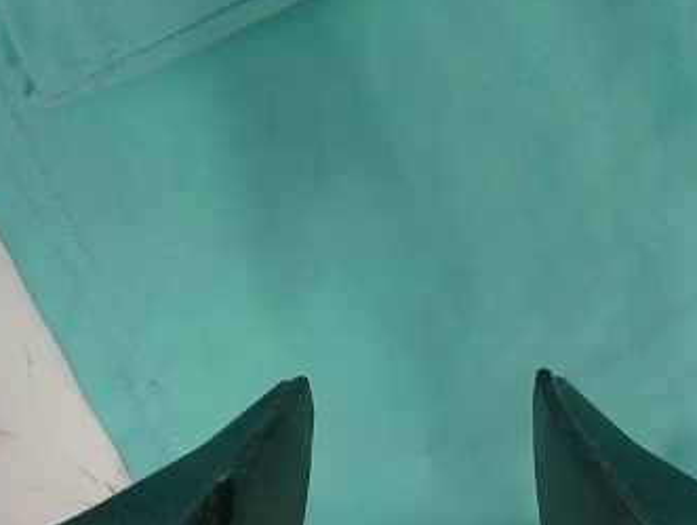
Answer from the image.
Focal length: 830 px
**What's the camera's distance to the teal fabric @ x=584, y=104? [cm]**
18 centimetres

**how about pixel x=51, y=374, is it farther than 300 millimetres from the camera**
no

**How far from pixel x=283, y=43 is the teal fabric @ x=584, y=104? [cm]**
7 centimetres

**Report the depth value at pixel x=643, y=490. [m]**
0.09 metres

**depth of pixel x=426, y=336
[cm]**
21 centimetres

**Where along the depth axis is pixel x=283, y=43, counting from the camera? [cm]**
18 centimetres

